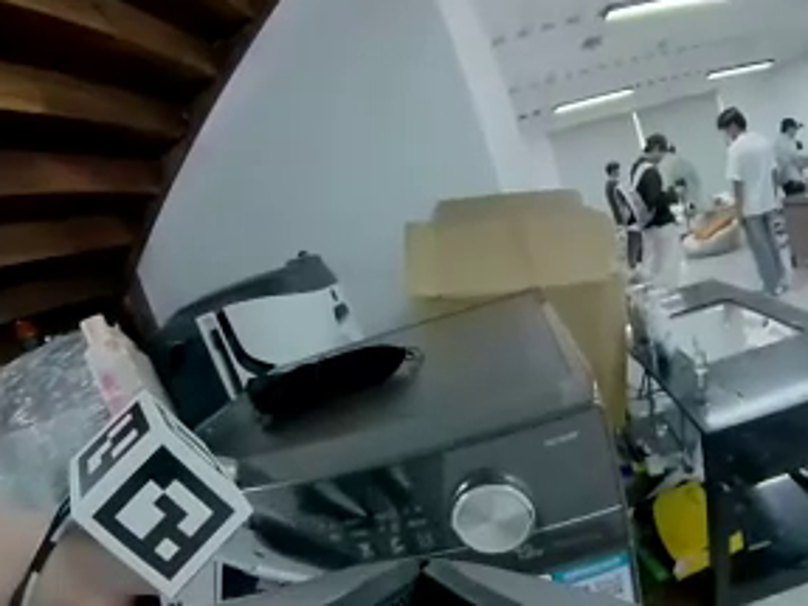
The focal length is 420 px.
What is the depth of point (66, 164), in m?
1.122
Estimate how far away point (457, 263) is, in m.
1.090
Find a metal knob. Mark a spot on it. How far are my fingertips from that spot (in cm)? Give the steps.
Where the fingertips would meet: at (410, 549), depth ≈ 10.7 cm
Metal knob: at (494, 514), depth ≈ 30.8 cm
Ahead = object depth − fingertip depth = 30.8 − 10.7 = 20.1 cm
Right of the fingertips ≈ 5.1 cm
Down from the fingertips ≈ 7.2 cm
Distance = √(ahead² + right² + down²) = √(20.1² + 5.1² + 7.2²) = 22.0 cm
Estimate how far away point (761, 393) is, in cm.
70.5
